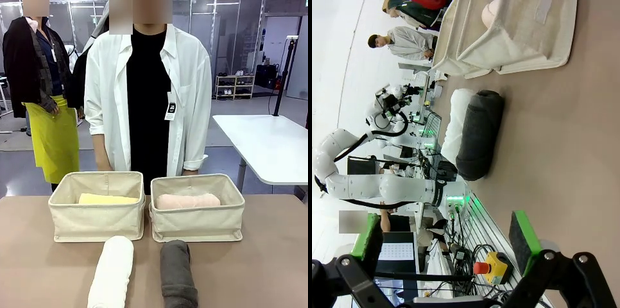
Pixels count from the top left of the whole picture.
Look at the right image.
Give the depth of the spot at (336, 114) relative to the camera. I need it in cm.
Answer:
approx. 373 centimeters
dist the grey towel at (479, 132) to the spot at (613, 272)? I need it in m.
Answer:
approx. 0.38 meters
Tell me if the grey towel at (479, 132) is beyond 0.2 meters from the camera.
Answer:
yes
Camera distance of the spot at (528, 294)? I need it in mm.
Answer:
approx. 74 millimeters
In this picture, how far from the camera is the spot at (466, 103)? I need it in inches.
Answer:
approx. 25 inches
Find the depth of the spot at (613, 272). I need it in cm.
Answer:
approx. 19 centimeters
